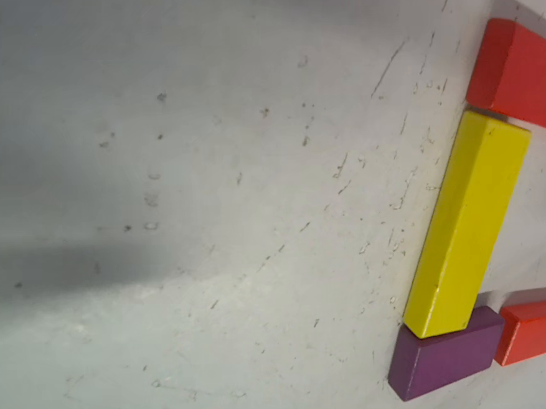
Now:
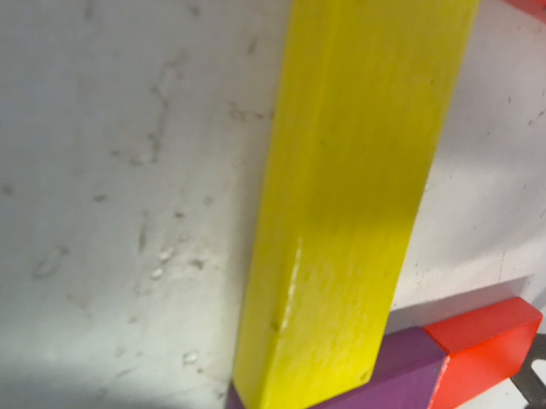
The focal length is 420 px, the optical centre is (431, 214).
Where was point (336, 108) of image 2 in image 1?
[470, 185]
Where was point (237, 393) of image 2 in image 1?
[405, 322]
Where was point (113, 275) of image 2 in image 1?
[378, 255]
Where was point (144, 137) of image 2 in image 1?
[399, 199]
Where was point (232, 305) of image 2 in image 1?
[410, 276]
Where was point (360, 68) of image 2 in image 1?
[481, 169]
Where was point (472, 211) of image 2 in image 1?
[521, 234]
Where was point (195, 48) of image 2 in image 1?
[420, 164]
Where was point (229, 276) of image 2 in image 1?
[412, 261]
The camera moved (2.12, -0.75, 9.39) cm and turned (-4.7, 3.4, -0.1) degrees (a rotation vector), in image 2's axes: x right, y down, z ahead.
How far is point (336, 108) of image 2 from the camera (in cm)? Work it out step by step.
Match in image 1: (470, 185)
Lens distortion: small, but non-square pixels can throw off triangulation
Estimated depth ≈ 6.8 cm
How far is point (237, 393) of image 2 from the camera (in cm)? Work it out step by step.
Match in image 1: (405, 322)
Lens distortion: small, but non-square pixels can throw off triangulation
Estimated depth ≈ 9.2 cm
